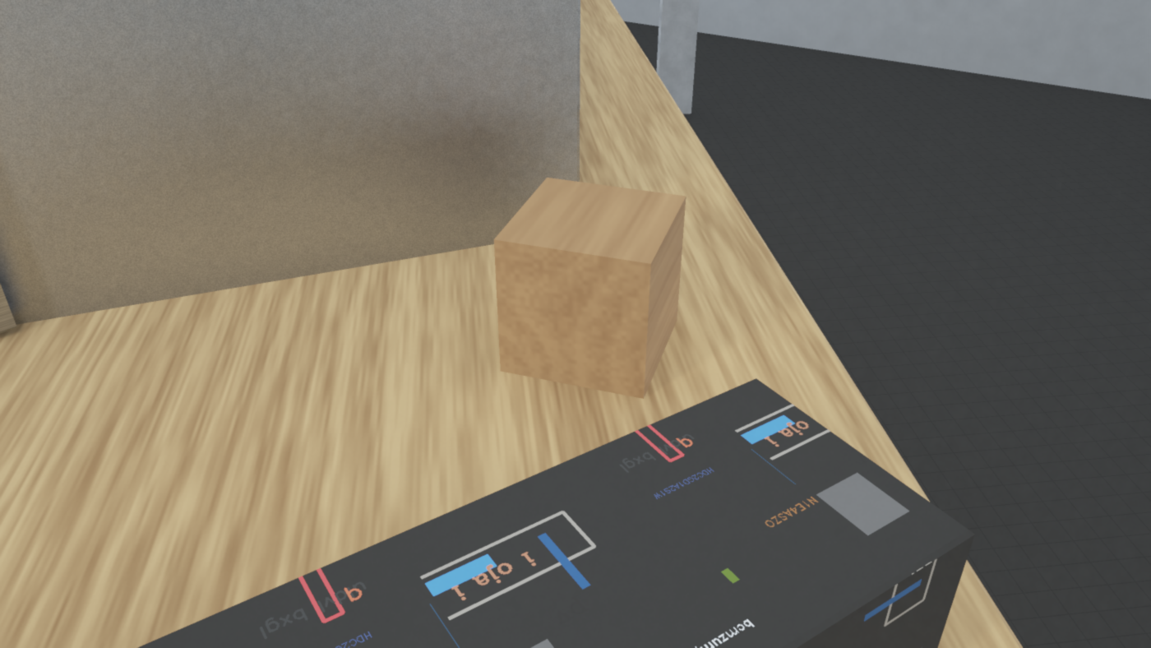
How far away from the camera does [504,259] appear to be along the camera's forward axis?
23.5 cm

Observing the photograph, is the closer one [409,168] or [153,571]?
[153,571]

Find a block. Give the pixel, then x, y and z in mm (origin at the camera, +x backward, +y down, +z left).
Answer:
[589,284], at (-231, -10, -4)

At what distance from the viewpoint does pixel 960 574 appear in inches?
6.10

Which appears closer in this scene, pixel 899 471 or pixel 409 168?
pixel 899 471

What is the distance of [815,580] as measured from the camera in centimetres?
14.1

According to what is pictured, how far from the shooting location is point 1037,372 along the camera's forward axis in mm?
1657

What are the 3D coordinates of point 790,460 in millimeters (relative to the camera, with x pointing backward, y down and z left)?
(-164, 24, -38)

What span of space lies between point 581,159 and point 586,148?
0.039 feet

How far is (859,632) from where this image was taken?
14.2cm

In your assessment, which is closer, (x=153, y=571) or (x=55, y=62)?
(x=153, y=571)

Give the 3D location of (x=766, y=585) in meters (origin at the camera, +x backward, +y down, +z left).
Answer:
(-0.140, 0.040, -0.029)

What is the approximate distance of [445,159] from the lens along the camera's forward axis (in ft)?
0.970

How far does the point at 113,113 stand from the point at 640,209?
5.79 inches

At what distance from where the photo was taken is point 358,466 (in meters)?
0.221

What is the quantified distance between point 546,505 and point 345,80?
16.8cm

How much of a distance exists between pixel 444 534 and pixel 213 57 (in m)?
0.172

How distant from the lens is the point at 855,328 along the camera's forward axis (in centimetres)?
177.9
